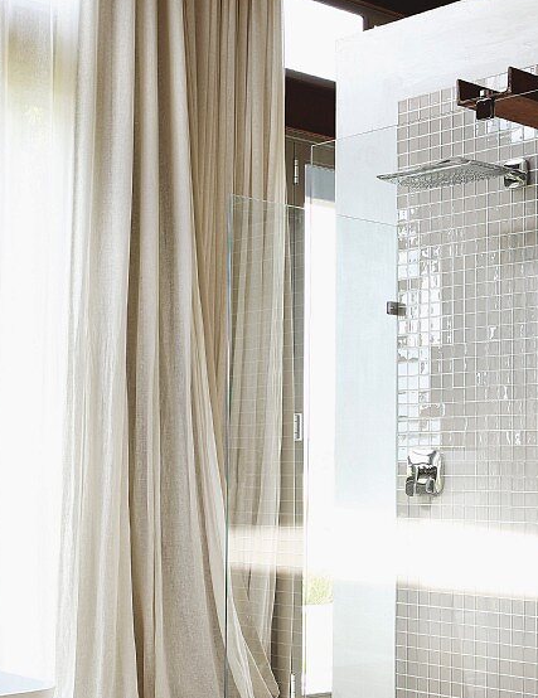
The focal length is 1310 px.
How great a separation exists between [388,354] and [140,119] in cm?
206

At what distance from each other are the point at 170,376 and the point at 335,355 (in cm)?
161

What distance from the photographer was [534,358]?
294cm

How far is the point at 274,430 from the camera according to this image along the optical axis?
3577mm

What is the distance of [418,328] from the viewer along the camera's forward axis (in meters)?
3.23

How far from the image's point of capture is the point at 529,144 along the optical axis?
2953 millimetres

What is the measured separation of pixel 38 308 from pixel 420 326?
181cm

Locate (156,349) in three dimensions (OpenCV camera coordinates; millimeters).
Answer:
(-423, 3, 4930)

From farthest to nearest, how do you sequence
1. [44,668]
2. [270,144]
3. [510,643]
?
1. [270,144]
2. [44,668]
3. [510,643]

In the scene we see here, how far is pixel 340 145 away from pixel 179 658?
2259 millimetres

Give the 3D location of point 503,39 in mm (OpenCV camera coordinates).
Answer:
(711, -939, 4076)

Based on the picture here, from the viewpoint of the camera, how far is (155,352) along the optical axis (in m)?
4.91

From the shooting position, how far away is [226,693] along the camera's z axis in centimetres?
375

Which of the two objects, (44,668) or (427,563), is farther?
(44,668)

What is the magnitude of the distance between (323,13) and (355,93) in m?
1.73

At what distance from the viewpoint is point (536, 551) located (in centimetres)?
290

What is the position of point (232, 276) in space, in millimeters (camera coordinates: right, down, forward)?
(-105, -205, 3739)

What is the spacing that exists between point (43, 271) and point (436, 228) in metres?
1.86

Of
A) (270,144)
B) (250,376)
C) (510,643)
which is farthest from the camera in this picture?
(270,144)

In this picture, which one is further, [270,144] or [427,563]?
[270,144]

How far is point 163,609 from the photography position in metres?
4.84

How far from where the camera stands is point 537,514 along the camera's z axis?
291cm

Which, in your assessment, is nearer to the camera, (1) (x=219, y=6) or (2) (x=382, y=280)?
(2) (x=382, y=280)
